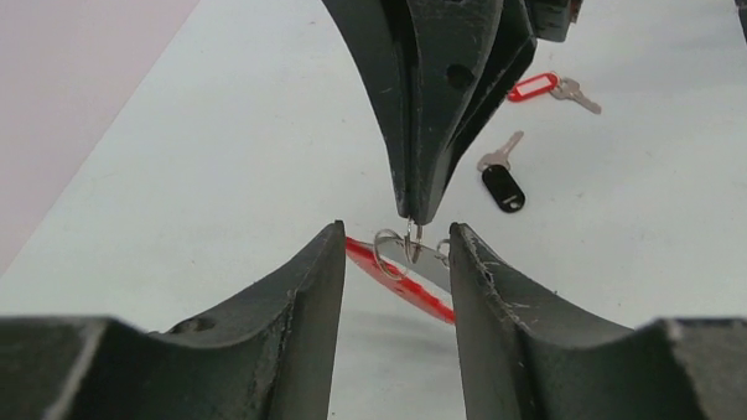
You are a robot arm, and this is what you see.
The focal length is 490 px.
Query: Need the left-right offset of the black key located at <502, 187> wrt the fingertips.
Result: It's 8.4 centimetres to the right.
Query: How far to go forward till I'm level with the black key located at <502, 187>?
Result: The black key located at <502, 187>: 16.1 centimetres.
